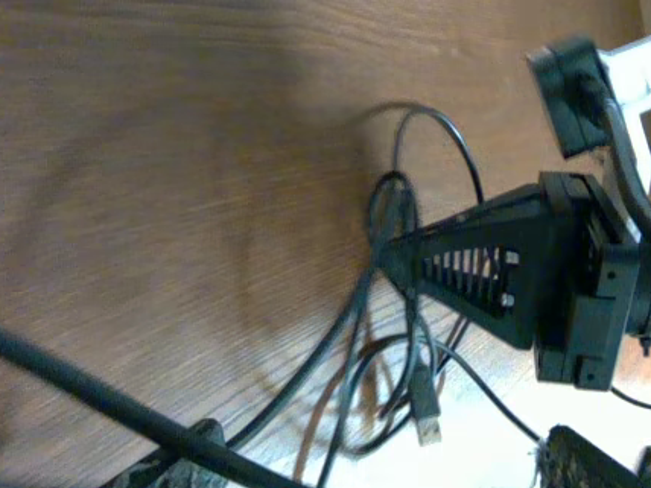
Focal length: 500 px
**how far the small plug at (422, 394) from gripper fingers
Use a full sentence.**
The small plug at (422, 394) lies roughly 16.2 cm from the fingertips.

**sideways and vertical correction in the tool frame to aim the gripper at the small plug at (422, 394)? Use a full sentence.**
The in-plane displacement from the gripper axis to the small plug at (422, 394) amounts to 1.4 cm right and 9.5 cm down.

